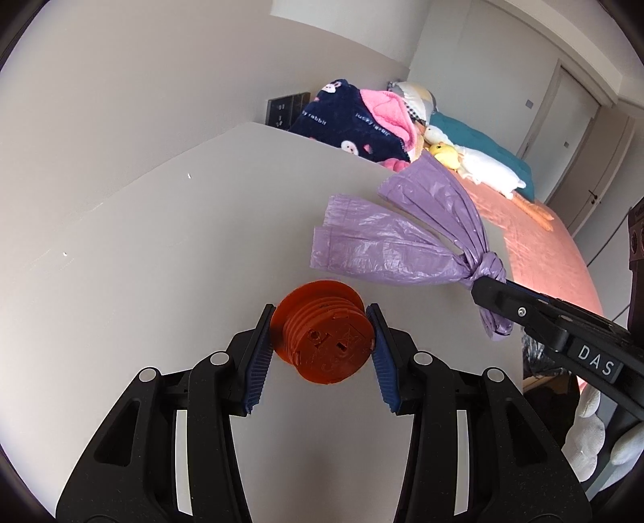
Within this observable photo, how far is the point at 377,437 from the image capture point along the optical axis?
0.127m

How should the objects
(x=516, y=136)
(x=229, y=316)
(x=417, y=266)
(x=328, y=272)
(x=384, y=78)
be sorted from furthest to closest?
1. (x=516, y=136)
2. (x=384, y=78)
3. (x=328, y=272)
4. (x=229, y=316)
5. (x=417, y=266)

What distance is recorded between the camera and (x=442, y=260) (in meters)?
0.136

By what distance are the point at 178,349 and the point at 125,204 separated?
18.8cm

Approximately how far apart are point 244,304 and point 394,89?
5.879 feet

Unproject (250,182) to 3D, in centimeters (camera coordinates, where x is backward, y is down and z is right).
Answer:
(-27.4, -8.7, -8.5)

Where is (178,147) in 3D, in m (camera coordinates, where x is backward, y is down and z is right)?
(-0.283, -0.155, -0.205)

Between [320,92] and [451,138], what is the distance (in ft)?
4.445

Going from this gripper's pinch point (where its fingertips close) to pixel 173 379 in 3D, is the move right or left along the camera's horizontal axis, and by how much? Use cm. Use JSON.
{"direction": "left", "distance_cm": 5.2}

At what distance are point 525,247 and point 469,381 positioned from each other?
1.280 m

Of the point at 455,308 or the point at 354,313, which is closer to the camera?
the point at 354,313

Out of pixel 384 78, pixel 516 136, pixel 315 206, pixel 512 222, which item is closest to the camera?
pixel 315 206

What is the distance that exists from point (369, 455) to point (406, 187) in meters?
0.186

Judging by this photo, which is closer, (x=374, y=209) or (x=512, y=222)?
(x=374, y=209)

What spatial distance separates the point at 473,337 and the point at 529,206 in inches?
65.71

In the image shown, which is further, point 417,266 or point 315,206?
point 315,206

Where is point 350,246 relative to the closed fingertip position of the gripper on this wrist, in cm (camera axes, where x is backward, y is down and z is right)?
(-0.9, -4.1, 1.6)

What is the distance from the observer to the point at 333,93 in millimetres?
463

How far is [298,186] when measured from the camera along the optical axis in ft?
0.942

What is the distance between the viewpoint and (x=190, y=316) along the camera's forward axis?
15.6 centimetres

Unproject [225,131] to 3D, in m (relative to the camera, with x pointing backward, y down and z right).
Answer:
(-0.359, -0.212, -0.165)

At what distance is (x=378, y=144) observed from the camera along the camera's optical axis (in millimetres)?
481

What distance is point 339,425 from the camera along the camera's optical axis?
5.13 inches

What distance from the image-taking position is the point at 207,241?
0.204 meters

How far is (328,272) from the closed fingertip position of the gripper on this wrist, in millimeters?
82

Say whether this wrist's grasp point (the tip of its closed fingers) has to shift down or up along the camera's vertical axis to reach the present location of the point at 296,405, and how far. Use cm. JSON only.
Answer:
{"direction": "down", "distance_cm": 5.7}

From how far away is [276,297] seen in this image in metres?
0.184
